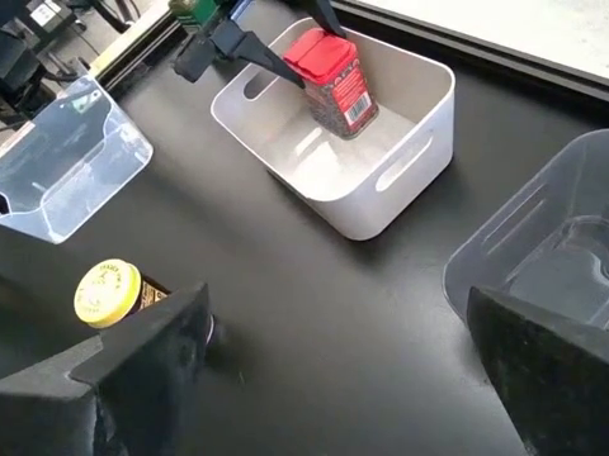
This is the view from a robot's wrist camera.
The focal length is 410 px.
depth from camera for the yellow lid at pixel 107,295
0.289 m

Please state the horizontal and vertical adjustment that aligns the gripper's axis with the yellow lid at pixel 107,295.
left by 0.150 m and down by 0.088 m

